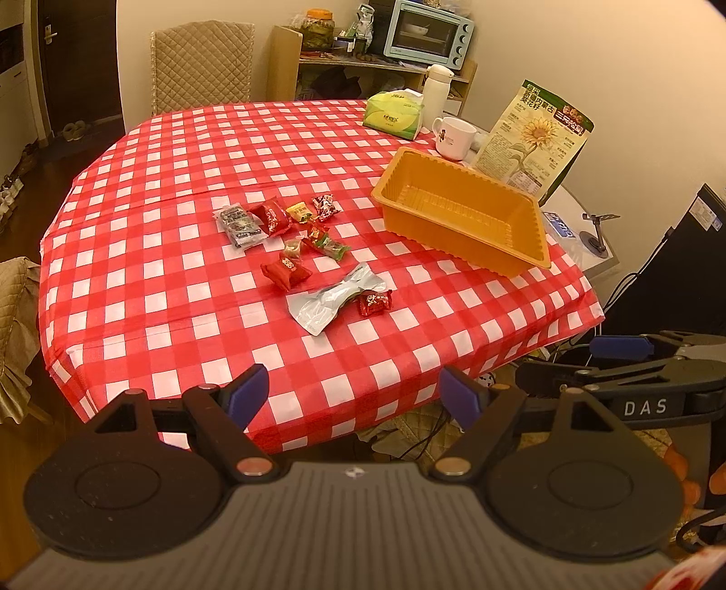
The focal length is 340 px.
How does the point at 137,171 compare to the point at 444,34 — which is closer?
the point at 137,171

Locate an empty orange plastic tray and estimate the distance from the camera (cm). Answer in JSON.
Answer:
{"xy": [461, 211], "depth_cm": 59.7}

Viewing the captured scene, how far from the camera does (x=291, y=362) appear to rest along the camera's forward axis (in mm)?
344

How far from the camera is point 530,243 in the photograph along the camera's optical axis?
497 millimetres

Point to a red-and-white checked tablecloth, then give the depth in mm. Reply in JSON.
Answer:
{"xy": [182, 254], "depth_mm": 413}

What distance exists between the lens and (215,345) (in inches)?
13.37

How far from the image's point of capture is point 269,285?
0.404m

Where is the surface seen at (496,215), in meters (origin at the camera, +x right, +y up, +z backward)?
(0.271, 0.137, -0.601)

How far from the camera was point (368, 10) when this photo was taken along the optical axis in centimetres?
119.9

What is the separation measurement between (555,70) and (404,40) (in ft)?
2.278

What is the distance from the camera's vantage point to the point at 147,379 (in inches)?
11.59

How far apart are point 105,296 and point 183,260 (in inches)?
4.70

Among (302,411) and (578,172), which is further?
(578,172)

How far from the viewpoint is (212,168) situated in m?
0.559

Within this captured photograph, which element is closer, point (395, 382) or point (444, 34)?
point (395, 382)

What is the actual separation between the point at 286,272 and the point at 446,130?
1.829ft

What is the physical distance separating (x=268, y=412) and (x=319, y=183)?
0.395 m

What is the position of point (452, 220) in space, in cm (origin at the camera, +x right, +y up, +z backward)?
(17.2, 11.8, -57.4)

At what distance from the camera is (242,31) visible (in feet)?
3.447
